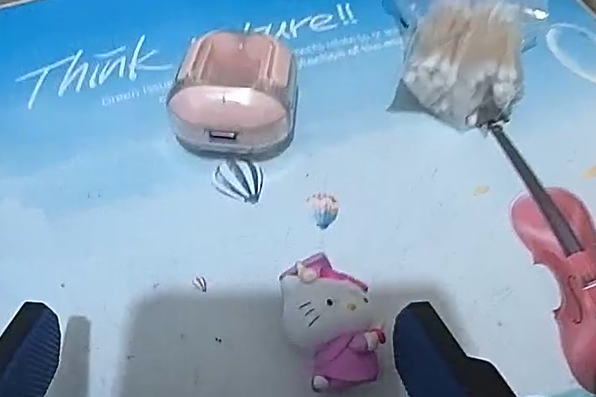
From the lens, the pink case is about 0.159 m away.
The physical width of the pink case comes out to 0.040 m.
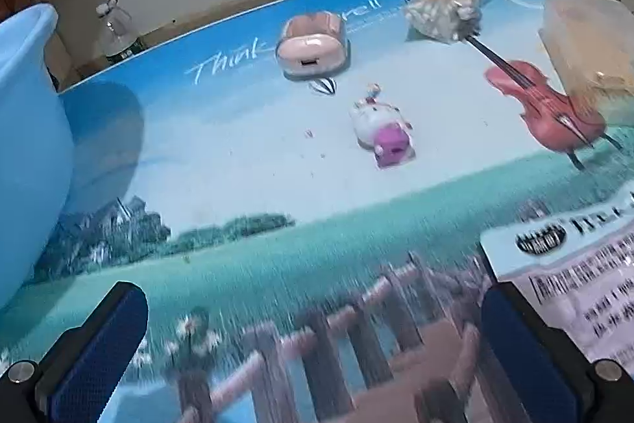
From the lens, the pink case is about 0.220 m away.
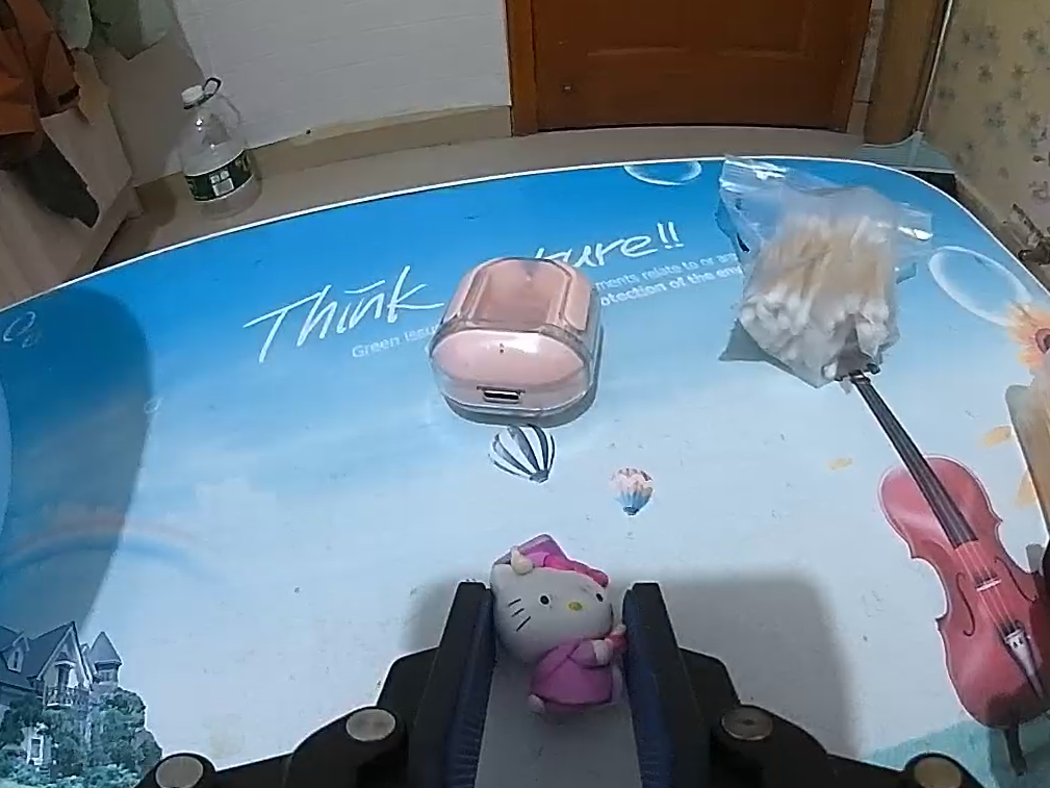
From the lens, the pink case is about 0.152 m away.
